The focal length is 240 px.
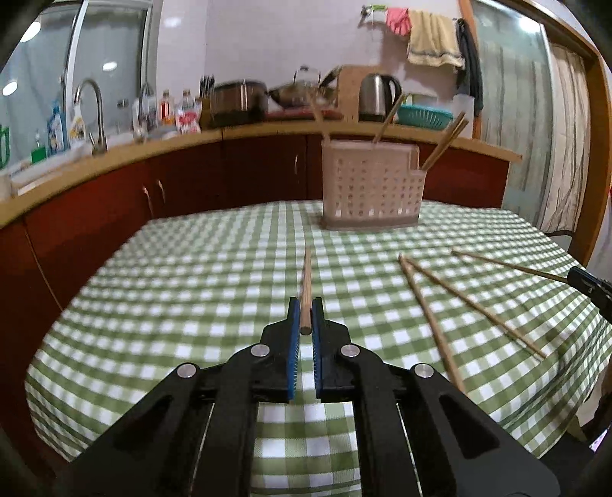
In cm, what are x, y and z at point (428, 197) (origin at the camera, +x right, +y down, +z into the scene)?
(41.5, -16.8, 71.3)

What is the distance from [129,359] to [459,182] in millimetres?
900

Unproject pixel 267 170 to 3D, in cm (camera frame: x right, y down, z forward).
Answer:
(-14.6, -29.0, 84.6)

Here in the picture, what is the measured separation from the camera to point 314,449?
113mm

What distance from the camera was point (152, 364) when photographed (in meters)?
0.161

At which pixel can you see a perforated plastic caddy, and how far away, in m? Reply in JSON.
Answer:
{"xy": [369, 191], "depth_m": 0.363}

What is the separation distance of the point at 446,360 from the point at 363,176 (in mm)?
283

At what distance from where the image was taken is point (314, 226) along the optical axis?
1.362 ft

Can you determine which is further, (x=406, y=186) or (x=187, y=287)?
(x=406, y=186)

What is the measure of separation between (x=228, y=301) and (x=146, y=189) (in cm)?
50.2

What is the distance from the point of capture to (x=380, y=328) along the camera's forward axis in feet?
0.683

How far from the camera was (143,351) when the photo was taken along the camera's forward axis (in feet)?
0.567

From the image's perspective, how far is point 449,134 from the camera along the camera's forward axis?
0.307 metres

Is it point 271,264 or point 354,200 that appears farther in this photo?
point 354,200

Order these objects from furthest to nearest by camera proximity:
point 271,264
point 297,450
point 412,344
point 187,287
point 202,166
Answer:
point 202,166 > point 271,264 > point 187,287 > point 412,344 > point 297,450

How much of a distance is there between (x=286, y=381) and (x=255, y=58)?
5.323 ft

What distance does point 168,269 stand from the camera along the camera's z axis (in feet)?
0.992

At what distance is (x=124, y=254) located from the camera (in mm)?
342
